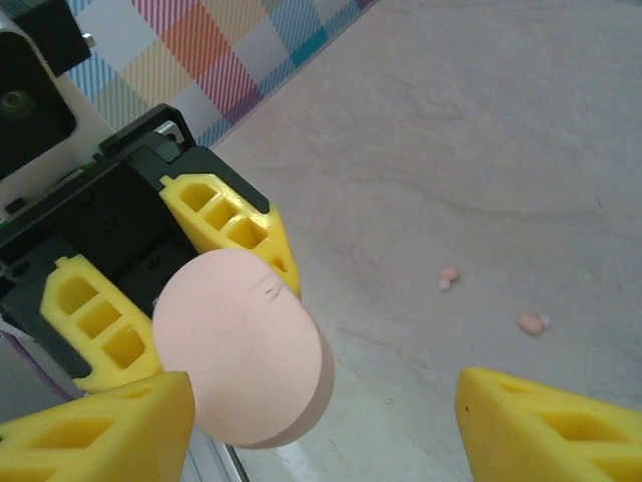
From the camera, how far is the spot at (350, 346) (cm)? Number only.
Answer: 42.2
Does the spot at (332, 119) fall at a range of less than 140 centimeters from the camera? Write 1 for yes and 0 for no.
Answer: 1
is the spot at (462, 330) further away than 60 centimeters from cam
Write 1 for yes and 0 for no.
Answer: 0
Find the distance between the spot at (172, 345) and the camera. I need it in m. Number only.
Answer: 0.109
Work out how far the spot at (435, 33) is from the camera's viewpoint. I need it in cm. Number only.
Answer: 60.3
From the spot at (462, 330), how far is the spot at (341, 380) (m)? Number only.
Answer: 0.132
